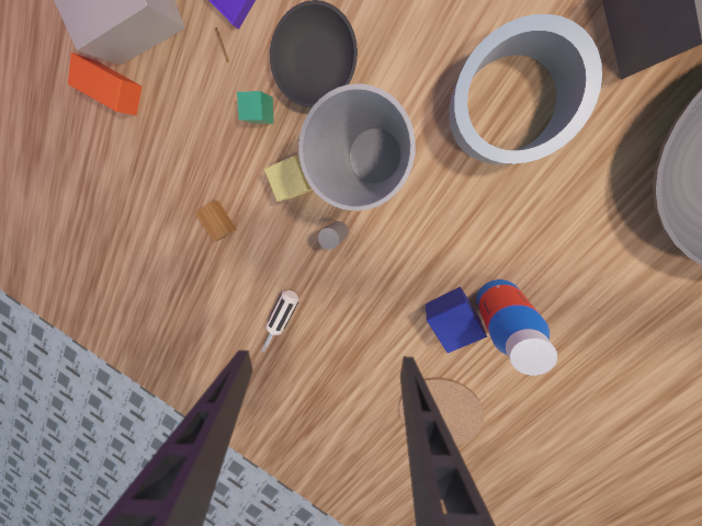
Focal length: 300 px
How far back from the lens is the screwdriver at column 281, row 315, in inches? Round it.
14 in
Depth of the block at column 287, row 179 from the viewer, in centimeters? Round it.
28 cm
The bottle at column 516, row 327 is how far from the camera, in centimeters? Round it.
23 cm
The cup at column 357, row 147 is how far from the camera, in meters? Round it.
0.29 m
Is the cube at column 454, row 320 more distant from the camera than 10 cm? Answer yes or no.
yes
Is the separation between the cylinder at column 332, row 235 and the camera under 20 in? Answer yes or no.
yes
